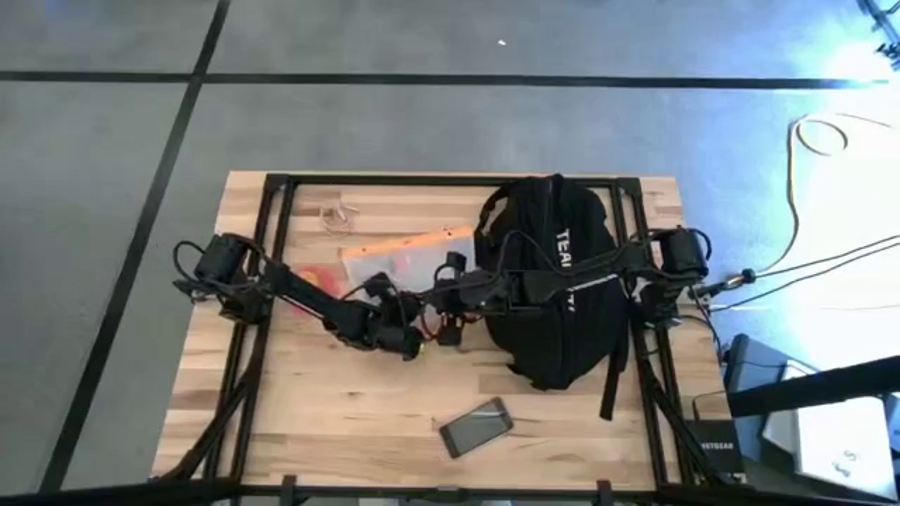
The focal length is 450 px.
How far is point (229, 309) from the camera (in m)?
0.897
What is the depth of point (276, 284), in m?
0.696
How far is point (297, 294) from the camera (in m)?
0.729
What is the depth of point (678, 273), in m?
0.688
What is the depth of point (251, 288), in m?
0.698
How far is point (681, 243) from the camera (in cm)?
69.3
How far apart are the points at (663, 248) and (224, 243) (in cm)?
68.9
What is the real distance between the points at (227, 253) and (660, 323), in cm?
82.5
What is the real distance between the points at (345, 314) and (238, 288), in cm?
18.9
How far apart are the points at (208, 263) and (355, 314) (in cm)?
25.7
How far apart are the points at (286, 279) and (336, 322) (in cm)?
12.9
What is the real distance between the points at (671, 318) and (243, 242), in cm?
82.1
